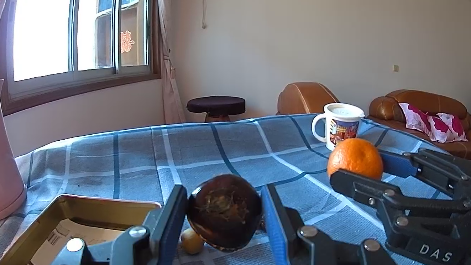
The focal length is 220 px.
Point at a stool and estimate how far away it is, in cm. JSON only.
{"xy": [216, 107], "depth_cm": 207.9}
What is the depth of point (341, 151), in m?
0.15
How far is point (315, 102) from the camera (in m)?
1.34
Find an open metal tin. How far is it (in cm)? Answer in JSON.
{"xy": [62, 204], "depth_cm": 21.6}
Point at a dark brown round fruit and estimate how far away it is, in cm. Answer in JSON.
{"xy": [225, 211], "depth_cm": 10.9}
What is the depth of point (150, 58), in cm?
218.7
